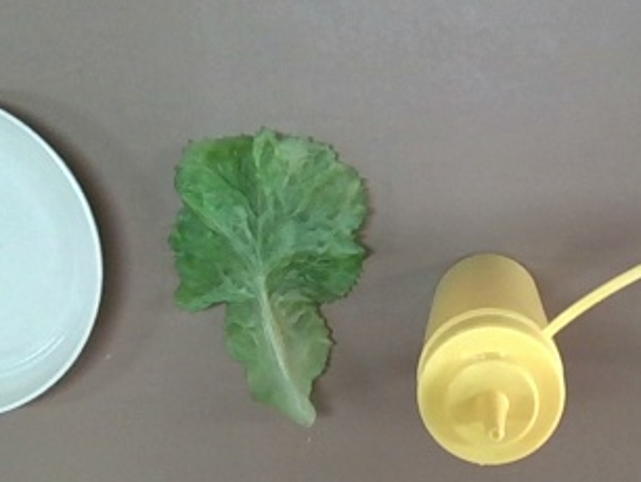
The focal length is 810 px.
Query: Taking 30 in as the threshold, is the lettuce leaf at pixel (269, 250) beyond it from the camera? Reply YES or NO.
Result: NO
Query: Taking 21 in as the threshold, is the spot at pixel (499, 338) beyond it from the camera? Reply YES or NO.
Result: NO
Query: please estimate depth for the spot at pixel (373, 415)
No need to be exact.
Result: 20 in
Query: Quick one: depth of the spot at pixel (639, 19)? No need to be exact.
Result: 17 in
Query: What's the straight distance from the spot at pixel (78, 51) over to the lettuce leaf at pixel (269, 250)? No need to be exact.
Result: 6 in
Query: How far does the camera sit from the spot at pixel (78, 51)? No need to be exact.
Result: 20 in
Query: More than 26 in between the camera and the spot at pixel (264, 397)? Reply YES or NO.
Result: NO
